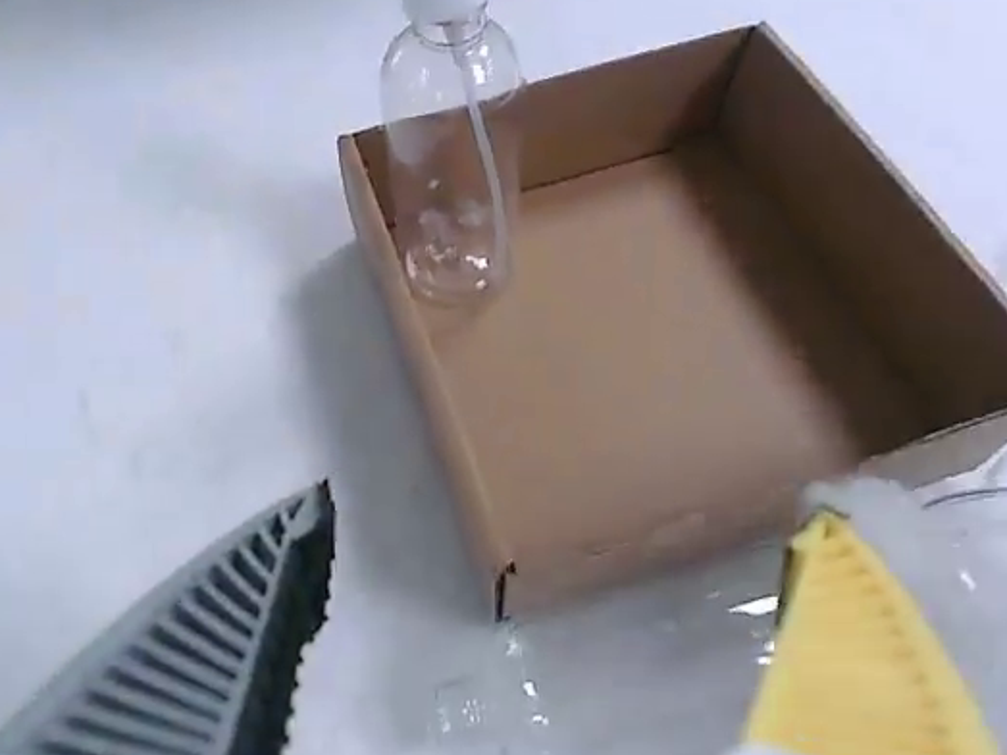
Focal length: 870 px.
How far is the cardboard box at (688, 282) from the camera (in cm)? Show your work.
True size ≈ 16.3 cm
Endpoints: (608, 63), (778, 528)
Apparent size = √((778 − 608)² + (528 − 63)²) = 495 px
Distance = focal length × true size ÷ apparent size = 870 × 16.3 ÷ 495 = 28.6 cm
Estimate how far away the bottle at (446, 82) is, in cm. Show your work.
True size ≈ 4.2 cm
Endpoints: (382, 82), (522, 82)
Apparent size = 522 − 382 = 140 px
Distance = focal length × true size ÷ apparent size = 870 × 4.2 ÷ 140 = 26.1 cm
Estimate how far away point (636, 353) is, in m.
0.289
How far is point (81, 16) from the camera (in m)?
0.400
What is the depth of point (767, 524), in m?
0.238
